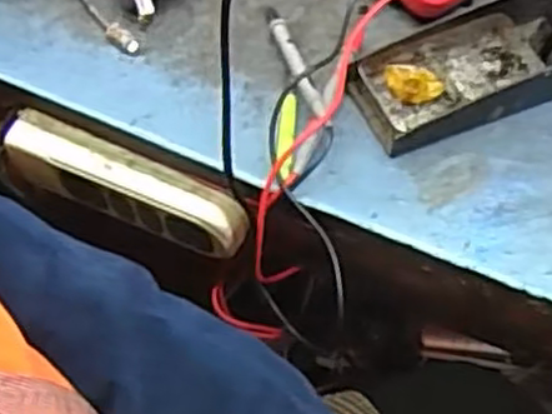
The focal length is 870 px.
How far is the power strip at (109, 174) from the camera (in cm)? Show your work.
Edge pixels: (2, 137), (246, 238)
Physical size ≈ 18.3 cm
Size in the image = √((246 - 2)² + (238 - 137)²) = 264 px
Depth = focal length × physical size / size in the image = 870 × 18.3 / 264 = 60.3 cm
